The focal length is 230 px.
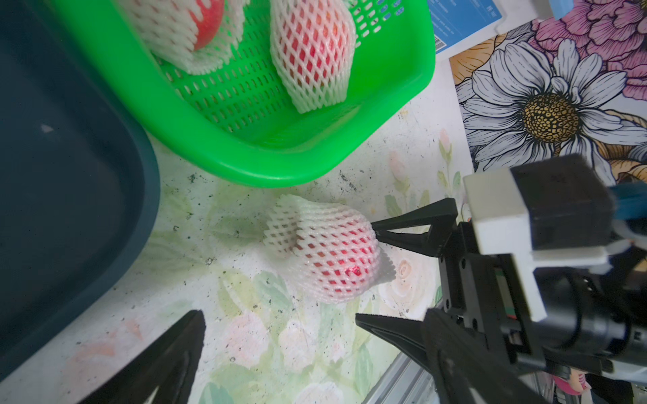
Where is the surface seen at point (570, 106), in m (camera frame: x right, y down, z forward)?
(0.504, -0.166, 0.448)

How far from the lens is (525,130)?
50.3 centimetres

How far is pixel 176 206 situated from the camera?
0.513 feet

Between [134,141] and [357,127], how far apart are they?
108mm

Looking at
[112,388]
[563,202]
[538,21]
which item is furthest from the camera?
[538,21]

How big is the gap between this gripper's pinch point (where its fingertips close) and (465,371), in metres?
0.053

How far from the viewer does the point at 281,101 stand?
213mm

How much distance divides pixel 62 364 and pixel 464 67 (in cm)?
76.6

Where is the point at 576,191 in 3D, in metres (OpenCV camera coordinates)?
(0.107, -0.002, 0.093)

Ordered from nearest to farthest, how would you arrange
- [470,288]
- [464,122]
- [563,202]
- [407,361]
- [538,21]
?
[563,202], [470,288], [407,361], [538,21], [464,122]

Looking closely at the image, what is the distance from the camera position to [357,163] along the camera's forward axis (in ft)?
0.912

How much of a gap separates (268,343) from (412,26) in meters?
0.295

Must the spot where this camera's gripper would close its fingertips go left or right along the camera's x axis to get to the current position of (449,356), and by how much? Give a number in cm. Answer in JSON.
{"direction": "right", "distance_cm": 4.6}

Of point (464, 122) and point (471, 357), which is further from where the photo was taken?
point (464, 122)

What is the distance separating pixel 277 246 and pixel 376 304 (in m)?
0.166

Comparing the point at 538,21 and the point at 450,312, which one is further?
the point at 538,21

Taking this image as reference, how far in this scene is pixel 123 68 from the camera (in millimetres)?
70

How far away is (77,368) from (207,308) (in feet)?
0.212

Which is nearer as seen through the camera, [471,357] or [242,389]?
[471,357]

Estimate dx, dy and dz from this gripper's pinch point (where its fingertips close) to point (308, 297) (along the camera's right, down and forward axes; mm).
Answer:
(-8, 39, 117)

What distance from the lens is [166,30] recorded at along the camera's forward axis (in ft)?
0.386

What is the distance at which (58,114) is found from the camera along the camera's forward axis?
0.405ft

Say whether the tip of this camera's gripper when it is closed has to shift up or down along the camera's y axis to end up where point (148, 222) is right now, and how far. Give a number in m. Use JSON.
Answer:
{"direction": "up", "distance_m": 0.040}

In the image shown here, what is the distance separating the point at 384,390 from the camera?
260 millimetres

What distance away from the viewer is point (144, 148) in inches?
3.76

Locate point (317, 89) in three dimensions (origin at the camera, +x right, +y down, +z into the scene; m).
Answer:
(0.001, -0.083, 0.189)

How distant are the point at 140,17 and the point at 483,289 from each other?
246 millimetres
